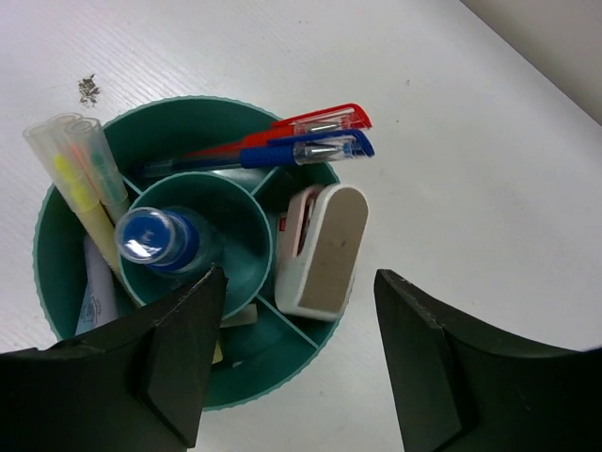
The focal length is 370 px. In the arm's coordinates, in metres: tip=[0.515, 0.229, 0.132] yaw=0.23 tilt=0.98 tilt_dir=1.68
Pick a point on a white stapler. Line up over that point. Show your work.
White stapler: pixel (324, 245)
Where the gripper would land: (289, 275)
Gap right in the picture ≈ 0.016 m
Gap up in the picture ≈ 0.014 m
Picture right, in the arm's axes = (cos(yaw), sin(yaw)) = (cos(0.23), sin(0.23)) = (0.974, 0.228)
Picture up, in the arm's axes = (-sin(yaw), cos(yaw)) = (-0.228, 0.974)
Move = gap right · picture right + gap up · picture up = 0.016 · (0.974, 0.228) + 0.014 · (-0.228, 0.974) = (0.012, 0.017) m
Goal = tip + move = (0.515, 0.229) + (0.012, 0.017) = (0.527, 0.246) m
Distance to move = √(0.012² + 0.017²) = 0.021 m
Already lined up (within 0.02 m)? 0.021 ≥ 0.02, so no
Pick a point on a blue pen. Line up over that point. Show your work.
Blue pen: pixel (301, 152)
Where the gripper would land: (289, 275)
Gap right in the picture ≈ 0.004 m
Gap up in the picture ≈ 0.055 m
Picture right, in the arm's axes = (cos(yaw), sin(yaw)) = (cos(0.23), sin(0.23)) = (0.974, 0.228)
Picture up, in the arm's axes = (-sin(yaw), cos(yaw)) = (-0.228, 0.974)
Move = gap right · picture right + gap up · picture up = 0.004 · (0.974, 0.228) + 0.055 · (-0.228, 0.974) = (-0.009, 0.054) m
Goal = tip + move = (0.515, 0.229) + (-0.009, 0.054) = (0.506, 0.283) m
Distance to move = √((-0.009)² + 0.054²) = 0.055 m
Already lined up (within 0.02 m)? 0.055 ≥ 0.02, so no
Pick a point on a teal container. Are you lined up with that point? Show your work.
Teal container: pixel (274, 374)
Where the gripper would land: (289, 275)
Gap right in the picture ≈ -0.005 m
Gap up in the picture ≈ -0.051 m
Picture right, in the arm's axes = (cos(yaw), sin(yaw)) = (cos(0.23), sin(0.23)) = (0.974, 0.228)
Picture up, in the arm's axes = (-sin(yaw), cos(yaw)) = (-0.228, 0.974)
Move = gap right · picture right + gap up · picture up = -0.005 · (0.974, 0.228) + (-0.051) · (-0.228, 0.974) = (0.007, -0.051) m
Goal = tip + move = (0.515, 0.229) + (0.007, -0.051) = (0.522, 0.178) m
Distance to move = √(0.007² + (-0.051)²) = 0.051 m
Lined up (within 0.02 m)? 0.051 ≥ 0.02, so no
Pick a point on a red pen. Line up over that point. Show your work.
Red pen: pixel (310, 123)
Where the gripper would land: (289, 275)
Gap right in the picture ≈ 0.009 m
Gap up in the picture ≈ 0.070 m
Picture right, in the arm's axes = (cos(yaw), sin(yaw)) = (cos(0.23), sin(0.23)) = (0.974, 0.228)
Picture up, in the arm's axes = (-sin(yaw), cos(yaw)) = (-0.228, 0.974)
Move = gap right · picture right + gap up · picture up = 0.009 · (0.974, 0.228) + 0.070 · (-0.228, 0.974) = (-0.007, 0.070) m
Goal = tip + move = (0.515, 0.229) + (-0.007, 0.070) = (0.508, 0.299) m
Distance to move = √((-0.007)² + 0.070²) = 0.070 m
Already lined up (within 0.02 m)? 0.070 ≥ 0.02, so no
